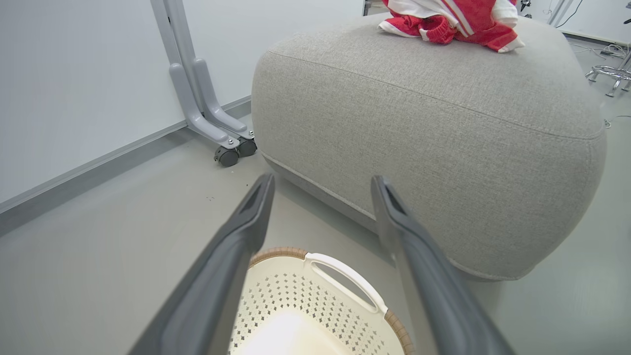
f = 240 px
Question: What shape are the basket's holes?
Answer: The basket's holes are small and round.

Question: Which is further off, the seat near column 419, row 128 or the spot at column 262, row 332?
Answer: The spot at column 262, row 332 is the farther one.

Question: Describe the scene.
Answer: A large grey upholstered seat stands on a pale floor with red and white fabric lying on top. A cream perforated basket sits in front of it, between two dark gripper fingers. A wheeled stand is by the white wall or panel on the left.

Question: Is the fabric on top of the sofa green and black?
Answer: No, the fabric there is red and white.

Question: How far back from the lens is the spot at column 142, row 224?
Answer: Somewhere near 0.511 meters.

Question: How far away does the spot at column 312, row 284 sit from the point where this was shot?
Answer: Its depth is about 0.337 meters.

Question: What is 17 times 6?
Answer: It's 102

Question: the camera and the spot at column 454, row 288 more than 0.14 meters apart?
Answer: no

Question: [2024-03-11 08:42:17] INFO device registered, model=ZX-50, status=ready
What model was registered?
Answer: The registered model was ZX-50.

